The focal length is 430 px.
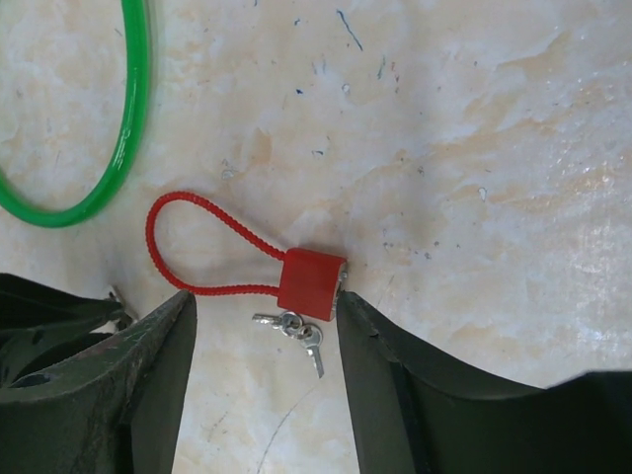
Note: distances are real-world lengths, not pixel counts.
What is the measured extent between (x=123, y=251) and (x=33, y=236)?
95 millimetres

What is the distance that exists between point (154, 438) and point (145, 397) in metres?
0.014

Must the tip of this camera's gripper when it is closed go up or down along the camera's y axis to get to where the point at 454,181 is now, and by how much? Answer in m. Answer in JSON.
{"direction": "up", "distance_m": 0.048}

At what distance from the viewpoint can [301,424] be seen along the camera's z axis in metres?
0.261

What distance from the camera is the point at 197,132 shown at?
254mm

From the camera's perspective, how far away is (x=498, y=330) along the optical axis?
215 mm

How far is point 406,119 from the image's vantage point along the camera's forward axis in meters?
0.214

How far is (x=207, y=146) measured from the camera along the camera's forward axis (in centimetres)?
25.3

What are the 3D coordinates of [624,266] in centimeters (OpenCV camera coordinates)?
(13.2, 1.3, 19.4)

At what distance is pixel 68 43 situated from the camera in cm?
27.7

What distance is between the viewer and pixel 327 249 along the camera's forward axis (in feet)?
0.780

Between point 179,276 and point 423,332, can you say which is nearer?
point 423,332

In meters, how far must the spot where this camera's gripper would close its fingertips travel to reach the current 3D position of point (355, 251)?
0.094

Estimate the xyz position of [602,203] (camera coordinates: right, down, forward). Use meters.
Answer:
(0.122, -0.014, 0.192)

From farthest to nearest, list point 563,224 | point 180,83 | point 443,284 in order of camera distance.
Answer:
point 180,83
point 443,284
point 563,224

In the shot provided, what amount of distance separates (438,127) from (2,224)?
0.342 meters

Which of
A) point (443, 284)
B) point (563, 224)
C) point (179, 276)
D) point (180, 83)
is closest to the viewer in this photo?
point (563, 224)

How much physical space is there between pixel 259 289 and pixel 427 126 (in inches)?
4.88

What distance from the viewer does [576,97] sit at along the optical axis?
190 mm

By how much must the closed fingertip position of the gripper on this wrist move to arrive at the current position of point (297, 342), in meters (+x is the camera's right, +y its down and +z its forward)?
(0.006, 0.041, 0.106)

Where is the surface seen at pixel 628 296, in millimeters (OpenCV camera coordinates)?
(135, 26, 195)

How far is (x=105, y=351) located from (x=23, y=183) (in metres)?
0.298

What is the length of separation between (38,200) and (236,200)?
17.7cm

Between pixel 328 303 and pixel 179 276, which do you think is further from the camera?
pixel 179 276

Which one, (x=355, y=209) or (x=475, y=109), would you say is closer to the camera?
(x=475, y=109)

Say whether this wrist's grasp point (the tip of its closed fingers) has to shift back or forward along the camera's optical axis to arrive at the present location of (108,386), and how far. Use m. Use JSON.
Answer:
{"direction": "back", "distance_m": 0.080}

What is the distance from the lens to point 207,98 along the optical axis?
9.76 inches
